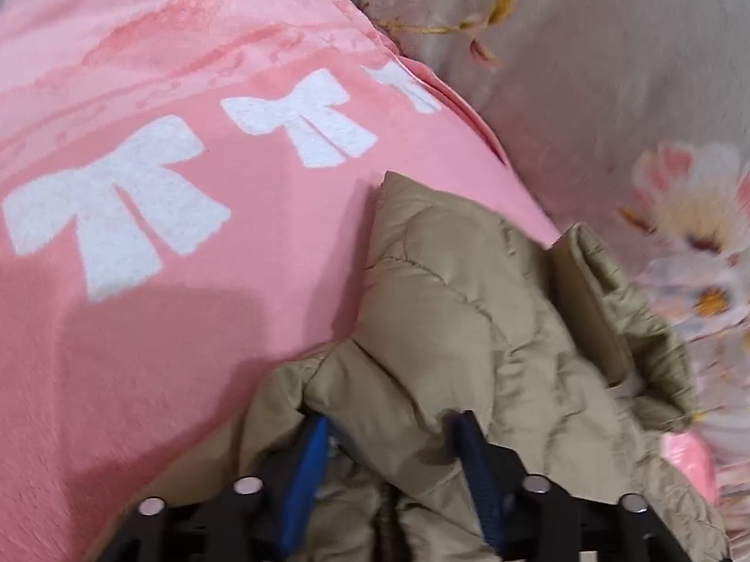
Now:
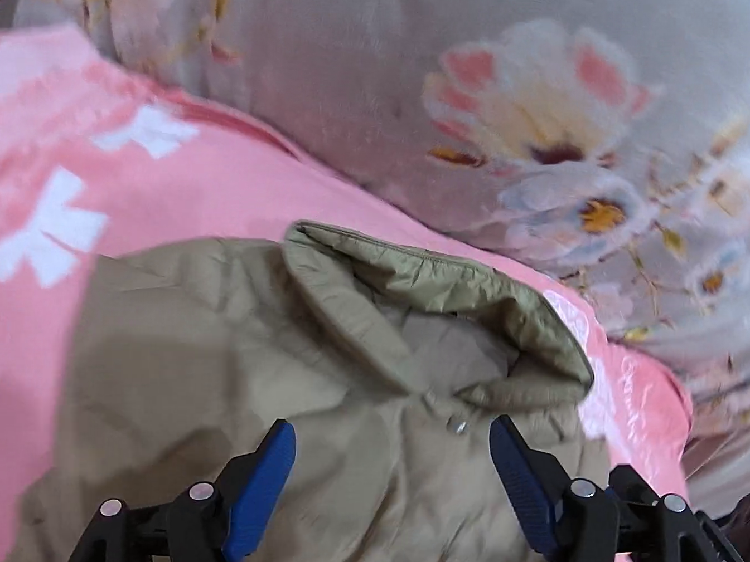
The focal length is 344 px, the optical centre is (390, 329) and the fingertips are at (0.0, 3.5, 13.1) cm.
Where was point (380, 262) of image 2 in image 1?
[612, 276]
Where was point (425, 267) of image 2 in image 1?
[629, 291]
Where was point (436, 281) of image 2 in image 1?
[631, 305]
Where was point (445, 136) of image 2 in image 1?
[636, 201]
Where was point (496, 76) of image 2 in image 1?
[689, 173]
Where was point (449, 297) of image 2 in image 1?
[630, 322]
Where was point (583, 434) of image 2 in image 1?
[664, 459]
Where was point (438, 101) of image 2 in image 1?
[643, 174]
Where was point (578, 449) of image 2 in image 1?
[658, 470]
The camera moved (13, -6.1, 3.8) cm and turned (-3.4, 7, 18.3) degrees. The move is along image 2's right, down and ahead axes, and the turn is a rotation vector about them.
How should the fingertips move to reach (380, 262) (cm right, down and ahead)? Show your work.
Same point in image 1: (612, 276)
Lens distortion: too large to triangulate
Depth ≈ 21.1 cm
Right of the camera = (x - centre x) × depth / focal length = (380 - 390) × 21.1 / 344 = -0.6 cm
Down from the camera = (y - centre y) × depth / focal length = (262 - 329) × 21.1 / 344 = -4.1 cm
From the fingertips = (right, down, depth) - fingertips = (-0.6, -4.1, 21.1) - (0.0, 3.5, 13.1) = (-0.6, -7.6, 8.0) cm
Would closing now pinch that exact spot? no
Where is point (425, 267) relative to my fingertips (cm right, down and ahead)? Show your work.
Same point in image 1: (629, 291)
Lens distortion: too large to triangulate
Depth ≈ 22.8 cm
Right of the camera = (x - centre x) × depth / focal length = (425 - 390) × 22.8 / 344 = 2.3 cm
Down from the camera = (y - centre y) × depth / focal length = (267 - 329) × 22.8 / 344 = -4.1 cm
From the fingertips = (right, down, depth) - fingertips = (2.3, -4.1, 22.8) - (0.0, 3.5, 13.1) = (2.3, -7.6, 9.7) cm
Would closing now pinch that exact spot? no
